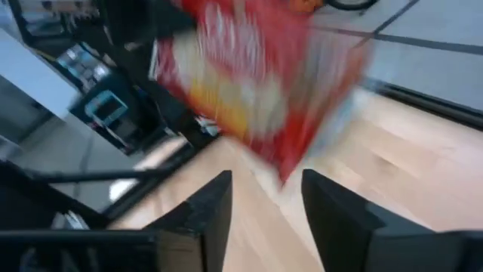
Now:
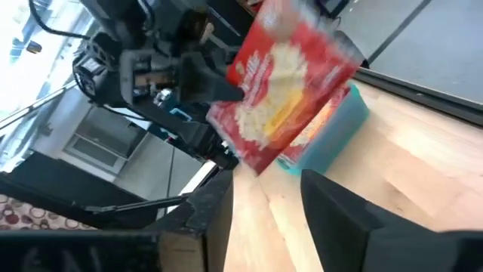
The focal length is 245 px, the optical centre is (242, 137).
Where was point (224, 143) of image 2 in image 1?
[199, 121]
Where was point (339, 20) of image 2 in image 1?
hidden
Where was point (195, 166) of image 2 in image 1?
[117, 161]
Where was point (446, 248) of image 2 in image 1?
on the gripper
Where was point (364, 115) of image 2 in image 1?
[351, 105]
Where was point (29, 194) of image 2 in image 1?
out of view
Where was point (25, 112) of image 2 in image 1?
out of view
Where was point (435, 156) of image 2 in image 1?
[415, 136]
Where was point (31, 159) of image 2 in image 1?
out of view
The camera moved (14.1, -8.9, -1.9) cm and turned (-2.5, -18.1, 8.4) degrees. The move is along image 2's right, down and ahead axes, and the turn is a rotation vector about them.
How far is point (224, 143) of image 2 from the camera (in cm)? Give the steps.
Match in image 1: (199, 121)
Lens distortion: small
Corrected for the turn = (199, 121) rotated by (2.5, 18.1, -8.4) degrees = (274, 111)
Shift in x = 274 - 224 = 50 px
Pixels from centre = 274 - 242 = 32 px
Depth = (focal length * move right - pixels from centre * move ahead) / shift = (245 * 14.1 - 32 * (-1.9)) / 50 = (3454.5 - (-60.8)) / 50 = 3515.3 / 50 = 70.3 cm
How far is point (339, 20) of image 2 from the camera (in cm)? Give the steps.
Match in image 1: hidden, so can't triangulate
Estimated depth ~ 244.5 cm
